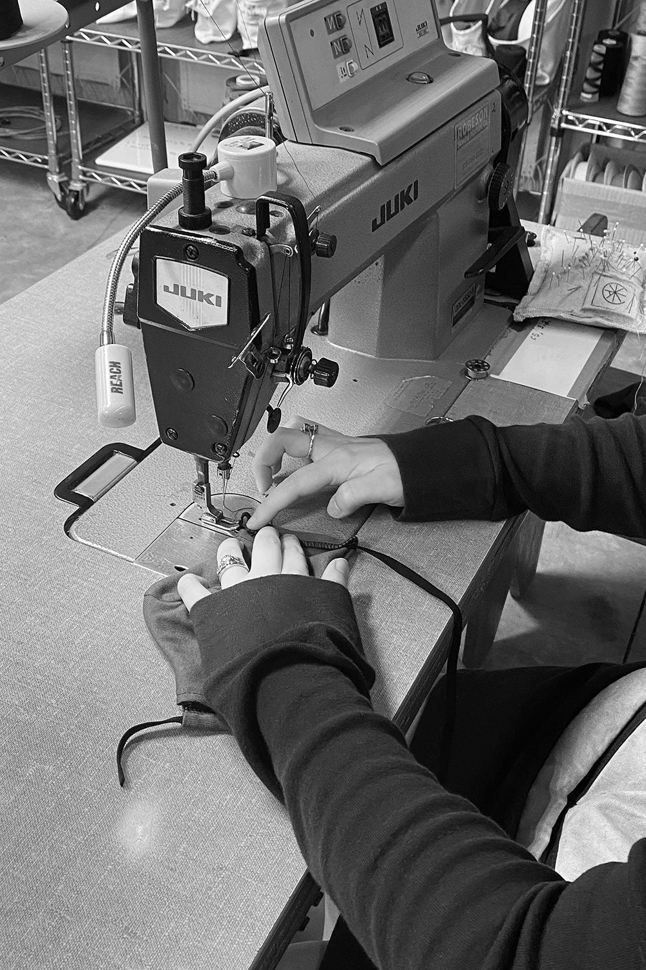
* **line length the machine serial number plate at 471,143 to the juki logo badge at 192,294:** 37.9 centimetres.
* **the juki logo badge at 192,294 distance from lens:** 99.8 centimetres.
* **direct distance the white paper at 552,356–the black fabric piece at 449,657:** 37.1 centimetres.
* **the electrical wire at 225,116 distance from lens:** 131.5 centimetres.
* **point 347,448 range from camera:** 112.7 centimetres.
* **measured depth of the white paper at 552,356:** 131.7 centimetres.
* **the black fabric piece at 449,657 distance from lens:** 106.4 centimetres.
* **the machine serial number plate at 471,143 z-depth:** 125.7 centimetres.
